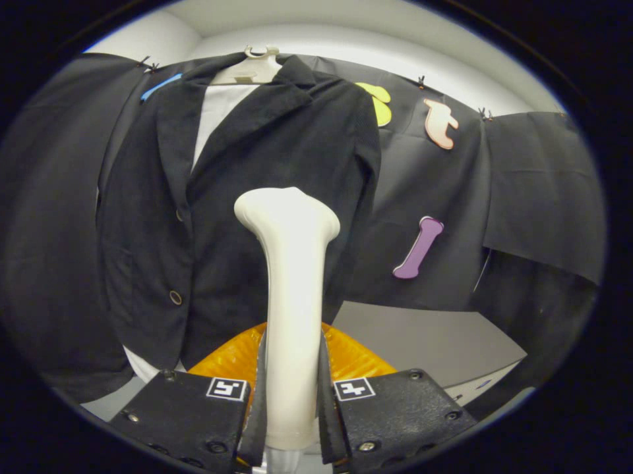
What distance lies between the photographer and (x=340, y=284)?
0.287 m

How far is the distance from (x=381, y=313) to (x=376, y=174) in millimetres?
325

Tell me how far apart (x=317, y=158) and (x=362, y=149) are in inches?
2.40

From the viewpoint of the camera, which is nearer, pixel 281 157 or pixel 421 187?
pixel 281 157

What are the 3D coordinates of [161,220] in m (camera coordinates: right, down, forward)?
(-0.193, -0.025, 0.215)

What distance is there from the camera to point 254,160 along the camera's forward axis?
0.225m

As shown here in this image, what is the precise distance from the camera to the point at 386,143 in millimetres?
677

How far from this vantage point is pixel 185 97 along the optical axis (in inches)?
7.89

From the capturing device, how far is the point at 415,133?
0.662m

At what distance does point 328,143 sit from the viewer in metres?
0.237

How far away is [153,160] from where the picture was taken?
206mm

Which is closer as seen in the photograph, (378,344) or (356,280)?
(378,344)

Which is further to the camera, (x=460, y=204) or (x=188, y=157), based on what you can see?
(x=460, y=204)

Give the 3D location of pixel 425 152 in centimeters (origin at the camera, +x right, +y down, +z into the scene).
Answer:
(42.5, -36.8, 67.0)

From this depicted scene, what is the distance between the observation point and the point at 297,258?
12.9 centimetres

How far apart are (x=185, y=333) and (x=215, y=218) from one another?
18.9 cm

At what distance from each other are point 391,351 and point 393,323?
0.101 m

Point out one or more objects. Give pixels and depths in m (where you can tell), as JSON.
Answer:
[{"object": "jacket", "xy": [220, 176], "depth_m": 0.220}, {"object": "pale hanger", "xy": [254, 66]}, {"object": "steamer", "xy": [290, 289], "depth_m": 0.119}, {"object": "grey counter", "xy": [428, 336], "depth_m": 0.331}]
